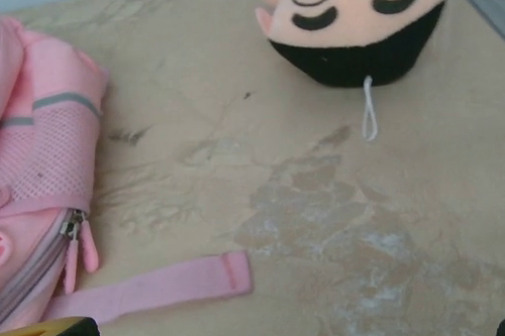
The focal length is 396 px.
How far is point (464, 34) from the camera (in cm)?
34.1
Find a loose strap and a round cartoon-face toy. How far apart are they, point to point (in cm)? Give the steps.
Loose strap: at (164, 287), depth ≈ 22.5 cm
Round cartoon-face toy: at (361, 9), depth ≈ 24.4 cm
Gap across the image ≈ 20.4 cm
Depth gap = 24.4 - 22.5 = 1.9 cm
Distance = √(gap across the image² + depth gap²) = √(20.4² + 1.9²) = 20.5 cm
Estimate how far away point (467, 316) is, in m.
0.199
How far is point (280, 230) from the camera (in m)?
0.240
